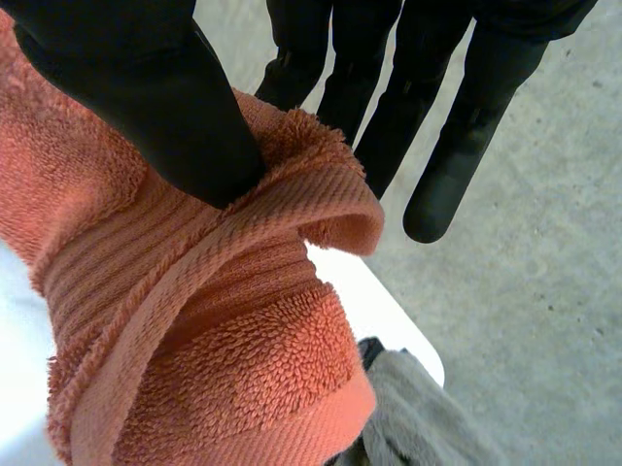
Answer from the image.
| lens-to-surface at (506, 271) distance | 63.0 centimeters. |
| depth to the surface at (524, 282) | 62.2 centimeters. |
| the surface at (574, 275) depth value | 58.6 centimeters. |
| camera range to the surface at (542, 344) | 63.5 centimeters. |
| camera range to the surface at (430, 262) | 68.3 centimeters. |
